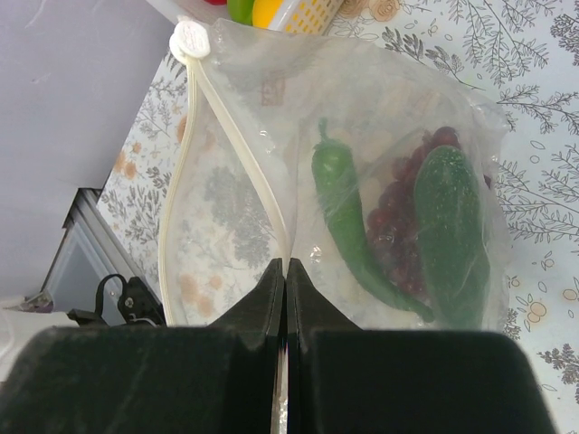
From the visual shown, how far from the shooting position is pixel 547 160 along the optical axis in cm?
27.6

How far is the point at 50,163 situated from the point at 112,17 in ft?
0.818

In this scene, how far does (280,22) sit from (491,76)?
0.183m

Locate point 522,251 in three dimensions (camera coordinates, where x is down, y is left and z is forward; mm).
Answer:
(25, -188, 284)

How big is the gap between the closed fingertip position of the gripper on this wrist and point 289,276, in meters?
0.027

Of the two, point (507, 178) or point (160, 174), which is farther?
point (160, 174)

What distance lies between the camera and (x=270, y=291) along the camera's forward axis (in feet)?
0.344

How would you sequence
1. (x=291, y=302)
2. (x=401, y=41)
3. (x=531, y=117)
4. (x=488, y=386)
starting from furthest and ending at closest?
(x=401, y=41)
(x=531, y=117)
(x=291, y=302)
(x=488, y=386)

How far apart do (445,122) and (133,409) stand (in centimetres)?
33.8

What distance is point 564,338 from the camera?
0.269 meters

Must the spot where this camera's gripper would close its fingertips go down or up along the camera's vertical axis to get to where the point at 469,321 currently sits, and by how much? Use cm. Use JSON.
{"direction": "down", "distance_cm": 6.3}

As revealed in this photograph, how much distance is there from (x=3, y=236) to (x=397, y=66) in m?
0.670

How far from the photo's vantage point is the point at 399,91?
0.333 m

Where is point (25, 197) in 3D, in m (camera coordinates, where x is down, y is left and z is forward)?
(-0.039, 0.436, 0.580)

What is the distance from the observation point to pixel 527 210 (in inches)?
11.13

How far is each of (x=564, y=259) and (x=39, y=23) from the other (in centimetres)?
61.7

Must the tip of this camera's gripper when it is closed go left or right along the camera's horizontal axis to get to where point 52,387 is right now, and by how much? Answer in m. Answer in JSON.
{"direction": "left", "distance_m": 0.019}

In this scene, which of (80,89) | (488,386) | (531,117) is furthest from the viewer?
(80,89)

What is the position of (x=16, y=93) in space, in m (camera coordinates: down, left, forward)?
(-0.172, 0.368, 0.473)

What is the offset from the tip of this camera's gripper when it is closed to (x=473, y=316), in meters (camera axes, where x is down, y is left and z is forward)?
(0.059, -0.151, 0.139)

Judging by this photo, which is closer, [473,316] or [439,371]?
[439,371]

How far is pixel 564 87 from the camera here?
27.1cm

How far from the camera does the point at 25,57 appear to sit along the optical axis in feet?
1.488

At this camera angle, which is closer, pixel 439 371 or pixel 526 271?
pixel 439 371

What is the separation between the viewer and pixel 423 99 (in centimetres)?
32.3

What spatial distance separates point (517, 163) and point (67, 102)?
0.581 m

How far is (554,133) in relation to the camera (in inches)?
10.79
